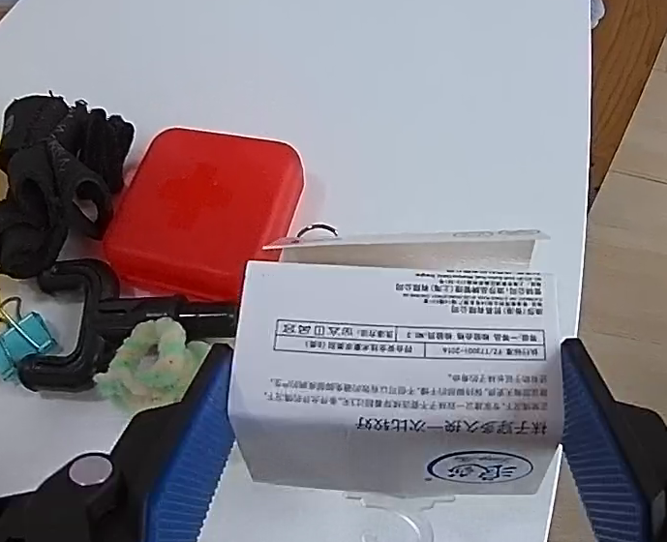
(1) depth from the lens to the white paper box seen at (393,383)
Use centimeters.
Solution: 11.0 cm
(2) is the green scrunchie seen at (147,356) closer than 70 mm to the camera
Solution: No
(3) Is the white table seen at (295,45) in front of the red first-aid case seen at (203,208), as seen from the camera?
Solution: No
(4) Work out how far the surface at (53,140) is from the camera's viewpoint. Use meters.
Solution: 0.211 m
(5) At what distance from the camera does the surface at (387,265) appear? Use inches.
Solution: 5.2 in
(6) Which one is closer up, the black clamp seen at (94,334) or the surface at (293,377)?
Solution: The surface at (293,377)
